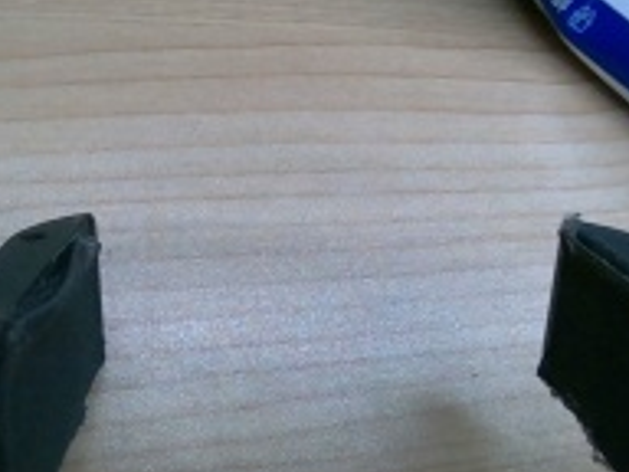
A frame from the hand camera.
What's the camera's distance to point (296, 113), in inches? approx. 5.4 in
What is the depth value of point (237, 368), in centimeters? approx. 10.8 cm
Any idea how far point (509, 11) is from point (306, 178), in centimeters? approx. 7.5 cm
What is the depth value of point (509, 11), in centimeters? approx. 16.9 cm
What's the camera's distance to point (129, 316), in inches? approx. 4.2 in
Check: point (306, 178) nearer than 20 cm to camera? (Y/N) Y
